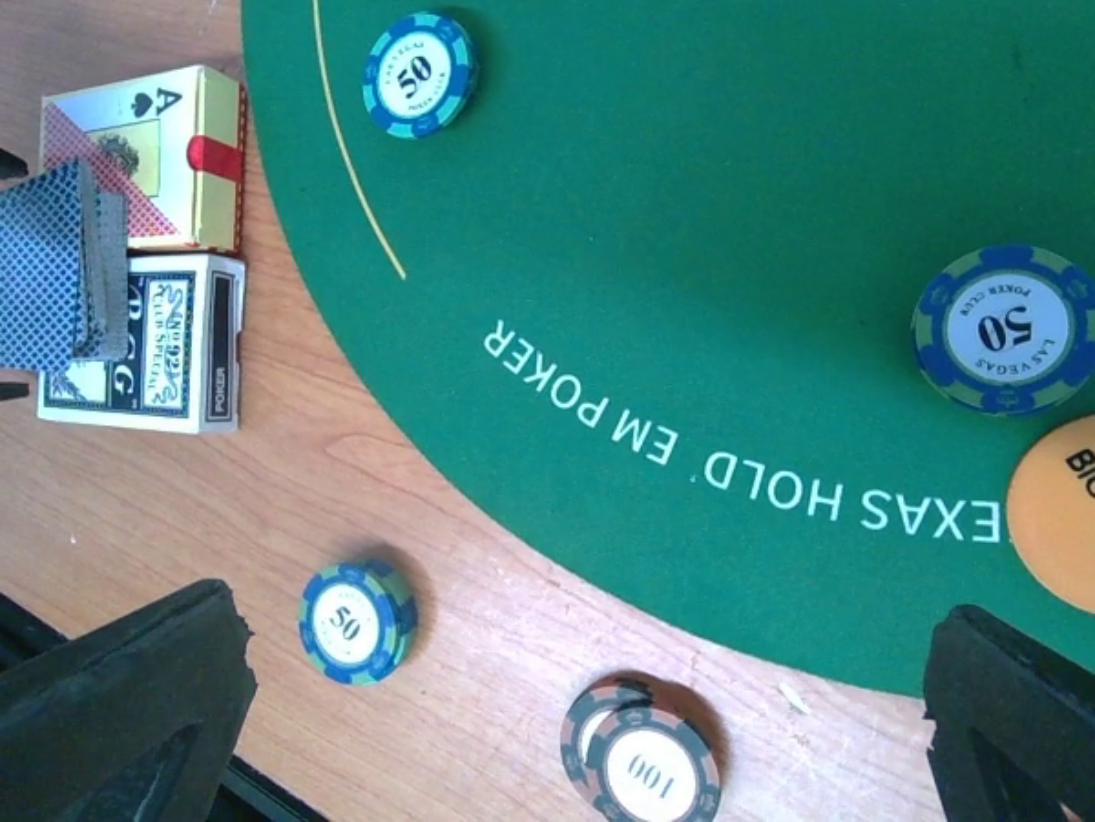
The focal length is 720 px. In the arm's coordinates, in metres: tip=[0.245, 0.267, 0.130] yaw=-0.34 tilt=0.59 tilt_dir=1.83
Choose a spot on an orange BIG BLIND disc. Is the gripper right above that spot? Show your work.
Orange BIG BLIND disc: pixel (1088, 488)
Where the gripper would land: (739, 514)
Gap right in the picture ≈ 0.085 m
Gap up in the picture ≈ 0.012 m
Picture right, in the arm's axes = (cos(yaw), sin(yaw)) = (cos(-0.34), sin(-0.34)) = (0.943, -0.333)
Picture up, in the arm's axes = (-sin(yaw), cos(yaw)) = (0.333, 0.943)
Move = gap right · picture right + gap up · picture up = 0.085 · (0.943, -0.333) + 0.012 · (0.333, 0.943) = (0.084, -0.017) m
Goal = tip + move = (0.245, 0.267) + (0.084, -0.017) = (0.329, 0.250) m
Distance to move = √(0.084² + (-0.017)²) = 0.086 m
Lined up (within 0.02 m)? 0.086 ≥ 0.02, so no
